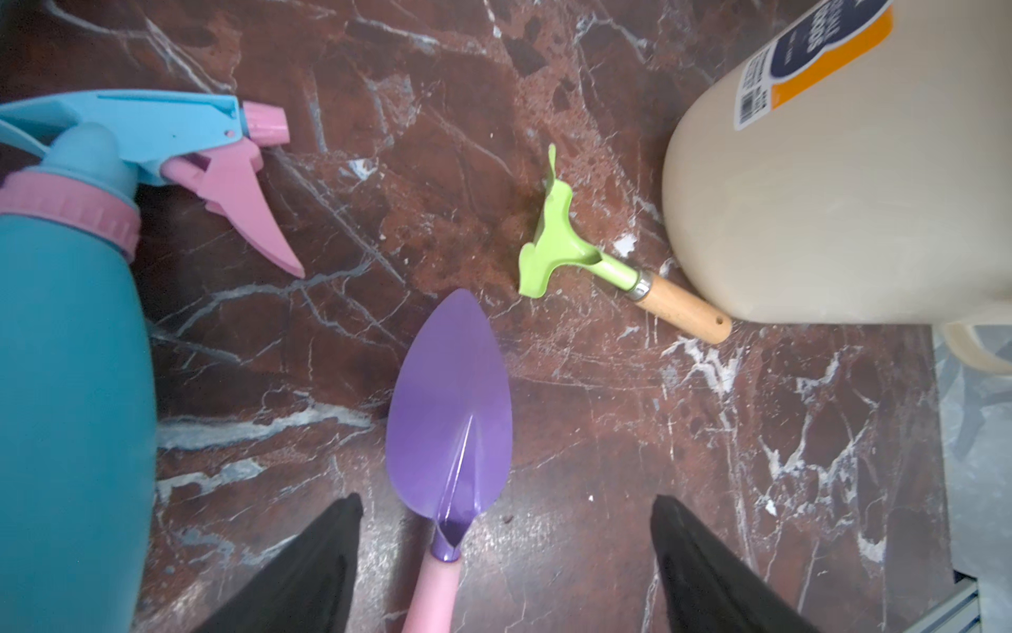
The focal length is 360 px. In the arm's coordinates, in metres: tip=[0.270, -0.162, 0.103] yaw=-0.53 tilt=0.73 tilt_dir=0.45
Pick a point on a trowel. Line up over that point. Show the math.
Trowel: pixel (448, 406)
Where the gripper would land: (436, 456)
Gap right in the picture ~ 0.005 m
Gap up in the picture ~ 0.019 m
Picture right, in the arm's axes = (cos(yaw), sin(yaw)) = (cos(-0.53), sin(-0.53)) = (0.863, -0.506)
Picture up, in the arm's axes = (-sin(yaw), cos(yaw)) = (0.506, 0.863)
Move = gap right * picture right + gap up * picture up = 0.005 * (0.863, -0.506) + 0.019 * (0.506, 0.863) = (0.014, 0.014) m
New position = tip + move = (0.270, -0.162) + (0.014, 0.014) = (0.284, -0.148) m
Length of the move = sqrt(0.014**2 + 0.014**2) = 0.01980 m
Lined up before moving (within 0.02 m)? 0.01980 < 0.02, so yes
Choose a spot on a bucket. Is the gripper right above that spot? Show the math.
Bucket: pixel (820, 219)
Where the gripper would land: (436, 456)
Gap right in the picture ~ 0.166 m
Gap up in the picture ~ 0.102 m
Picture right, in the arm's axes = (cos(yaw), sin(yaw)) = (cos(-0.53), sin(-0.53)) = (0.863, -0.506)
Picture up, in the arm's axes = (-sin(yaw), cos(yaw)) = (0.506, 0.863)
Move = gap right * picture right + gap up * picture up = 0.166 * (0.863, -0.506) + 0.102 * (0.506, 0.863) = (0.195, 0.004) m
New position = tip + move = (0.270, -0.162) + (0.195, 0.004) = (0.465, -0.158) m
Length of the move = sqrt(0.195**2 + 0.004**2) = 0.195 m
Lined up (within 0.02 m)? 0.195 >= 0.02, so no
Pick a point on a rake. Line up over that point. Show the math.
Rake: pixel (553, 251)
Where the gripper would land: (436, 456)
Gap right in the picture ~ 0.072 m
Gap up in the picture ~ 0.099 m
Picture right, in the arm's axes = (cos(yaw), sin(yaw)) = (cos(-0.53), sin(-0.53)) = (0.863, -0.506)
Picture up, in the arm's axes = (-sin(yaw), cos(yaw)) = (0.506, 0.863)
Move = gap right * picture right + gap up * picture up = 0.072 * (0.863, -0.506) + 0.099 * (0.506, 0.863) = (0.112, 0.049) m
New position = tip + move = (0.270, -0.162) + (0.112, 0.049) = (0.382, -0.113) m
Length of the move = sqrt(0.112**2 + 0.049**2) = 0.122 m
Lined up before moving (within 0.02 m)? 0.122 >= 0.02, so no
